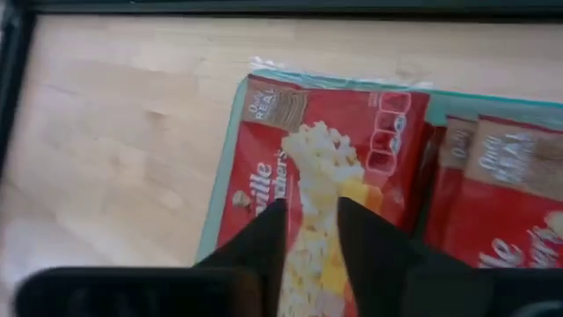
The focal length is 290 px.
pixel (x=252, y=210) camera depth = 7.0 inches
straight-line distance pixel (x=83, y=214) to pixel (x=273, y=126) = 13.5 inches
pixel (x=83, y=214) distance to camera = 14.8 inches
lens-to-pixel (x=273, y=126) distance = 6.8 inches
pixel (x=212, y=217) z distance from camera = 7.6 inches
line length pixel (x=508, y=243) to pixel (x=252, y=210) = 5.0 inches
